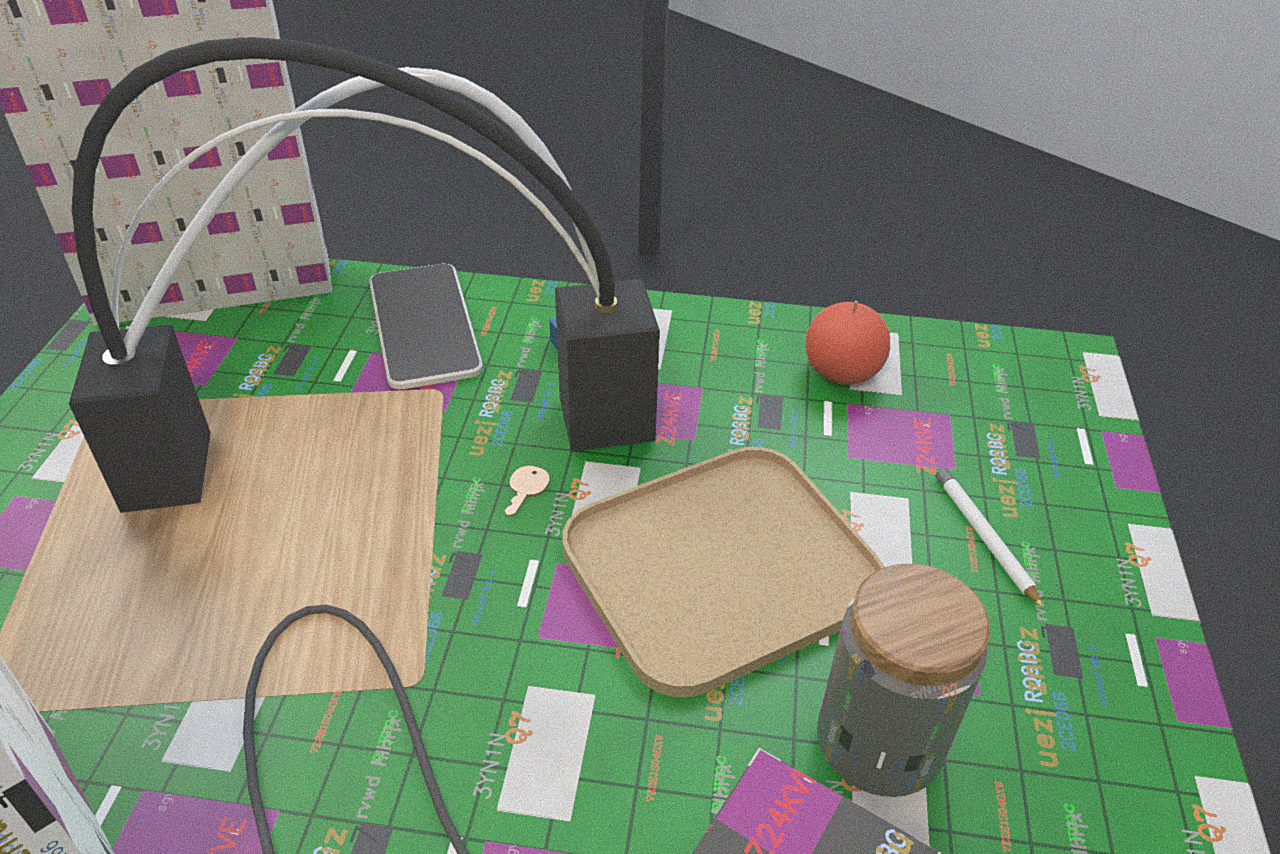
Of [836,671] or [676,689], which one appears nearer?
[836,671]

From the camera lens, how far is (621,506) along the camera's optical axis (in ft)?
2.458

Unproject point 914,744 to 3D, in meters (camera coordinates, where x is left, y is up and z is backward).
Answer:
(-0.144, -0.166, -0.550)

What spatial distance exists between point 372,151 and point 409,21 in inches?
31.80

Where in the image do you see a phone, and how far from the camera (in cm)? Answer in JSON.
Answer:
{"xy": [424, 326], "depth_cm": 88.8}

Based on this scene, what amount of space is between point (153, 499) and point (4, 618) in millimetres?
116

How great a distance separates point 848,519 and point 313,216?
1.655 feet

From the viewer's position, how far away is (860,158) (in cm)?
264.7

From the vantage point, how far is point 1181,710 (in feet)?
2.099

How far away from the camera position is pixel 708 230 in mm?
2391

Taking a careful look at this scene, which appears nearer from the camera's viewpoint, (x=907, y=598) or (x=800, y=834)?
(x=800, y=834)

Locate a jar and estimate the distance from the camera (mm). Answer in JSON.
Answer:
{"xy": [902, 678], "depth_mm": 519}

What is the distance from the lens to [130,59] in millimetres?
759

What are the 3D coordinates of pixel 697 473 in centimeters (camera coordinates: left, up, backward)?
(-4.2, -3.4, -77.2)

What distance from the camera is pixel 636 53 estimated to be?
3.077 m

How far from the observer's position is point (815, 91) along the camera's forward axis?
2918mm

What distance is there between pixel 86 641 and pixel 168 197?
0.363m

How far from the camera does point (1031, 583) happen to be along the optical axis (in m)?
0.696

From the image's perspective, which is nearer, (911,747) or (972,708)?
(911,747)
